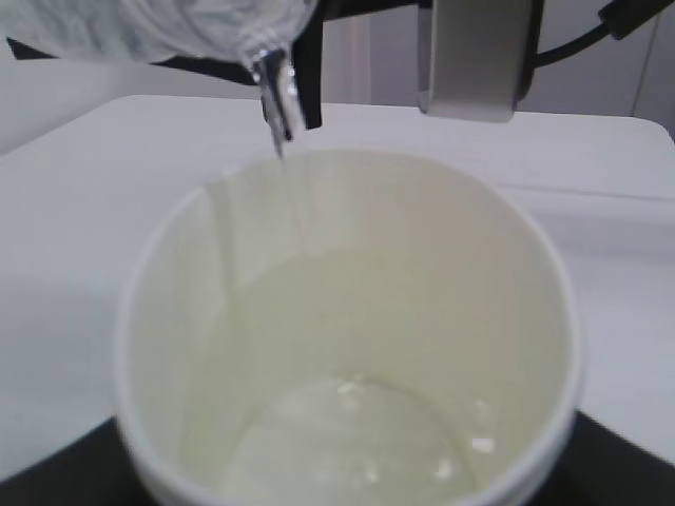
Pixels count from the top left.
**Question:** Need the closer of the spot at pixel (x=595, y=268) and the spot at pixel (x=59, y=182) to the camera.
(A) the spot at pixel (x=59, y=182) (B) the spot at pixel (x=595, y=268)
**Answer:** B

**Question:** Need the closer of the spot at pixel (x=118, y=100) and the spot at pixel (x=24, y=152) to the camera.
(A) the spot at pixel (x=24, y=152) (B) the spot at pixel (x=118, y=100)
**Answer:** A

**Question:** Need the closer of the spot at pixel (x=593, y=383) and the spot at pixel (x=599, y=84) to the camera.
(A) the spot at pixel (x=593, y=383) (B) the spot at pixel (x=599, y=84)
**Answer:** A

